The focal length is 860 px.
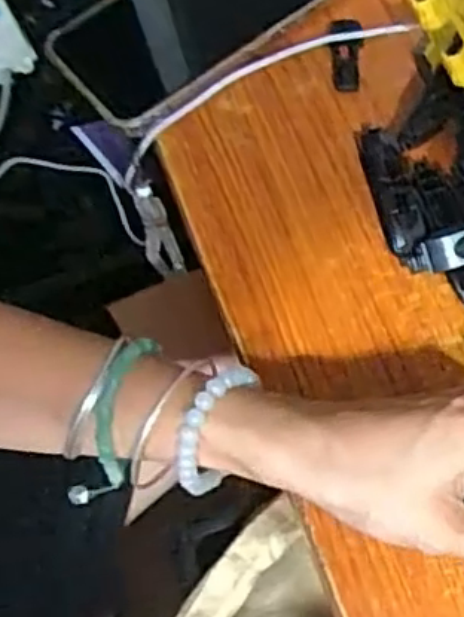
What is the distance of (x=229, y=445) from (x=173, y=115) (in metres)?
0.201

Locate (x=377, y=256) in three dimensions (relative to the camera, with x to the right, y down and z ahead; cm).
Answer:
(7.4, -2.6, 43.2)

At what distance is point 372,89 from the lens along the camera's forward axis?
1.584 feet

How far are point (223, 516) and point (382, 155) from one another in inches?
13.26

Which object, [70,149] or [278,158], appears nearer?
[278,158]

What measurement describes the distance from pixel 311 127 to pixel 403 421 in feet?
0.665

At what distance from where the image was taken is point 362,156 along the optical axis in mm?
445

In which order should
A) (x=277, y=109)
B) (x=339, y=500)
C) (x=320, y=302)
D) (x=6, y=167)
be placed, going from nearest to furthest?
1. (x=339, y=500)
2. (x=320, y=302)
3. (x=277, y=109)
4. (x=6, y=167)

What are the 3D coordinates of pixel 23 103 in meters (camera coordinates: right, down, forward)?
(-0.211, -0.210, 0.911)

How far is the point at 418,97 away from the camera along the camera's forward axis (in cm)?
45.4

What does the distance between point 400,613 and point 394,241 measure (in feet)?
0.567

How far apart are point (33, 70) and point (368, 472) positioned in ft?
2.355

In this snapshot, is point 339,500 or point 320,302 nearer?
point 339,500

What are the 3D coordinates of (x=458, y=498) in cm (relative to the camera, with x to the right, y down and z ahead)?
(8.5, 7.2, 31.8)

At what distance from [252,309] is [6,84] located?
1.918ft

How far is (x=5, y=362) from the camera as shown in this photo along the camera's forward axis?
14.80 inches

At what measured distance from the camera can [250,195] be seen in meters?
0.457

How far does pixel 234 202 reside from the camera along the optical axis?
0.457 meters

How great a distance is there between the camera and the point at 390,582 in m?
0.364

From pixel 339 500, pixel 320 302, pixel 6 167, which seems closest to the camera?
pixel 339 500

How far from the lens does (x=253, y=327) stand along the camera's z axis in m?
0.418

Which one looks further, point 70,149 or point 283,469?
point 70,149

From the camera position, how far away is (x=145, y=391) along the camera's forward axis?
1.241 ft
